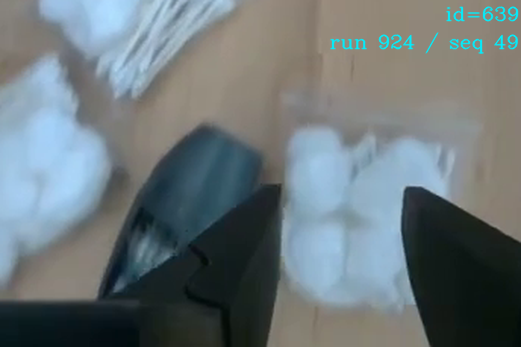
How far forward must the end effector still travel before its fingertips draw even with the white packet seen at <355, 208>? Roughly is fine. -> 93 millimeters
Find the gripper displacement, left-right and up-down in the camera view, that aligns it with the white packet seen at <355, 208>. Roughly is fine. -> right: 12 millimeters, down: 57 millimeters
